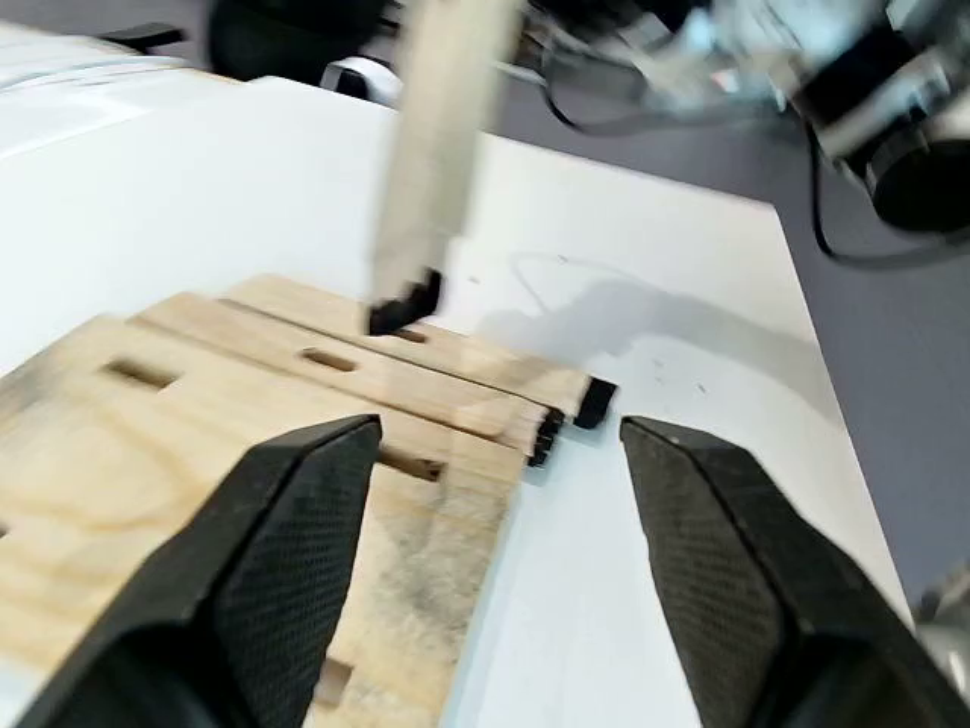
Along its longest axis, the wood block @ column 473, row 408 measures 23 centimeters.
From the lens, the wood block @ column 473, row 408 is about 24 centimeters away.
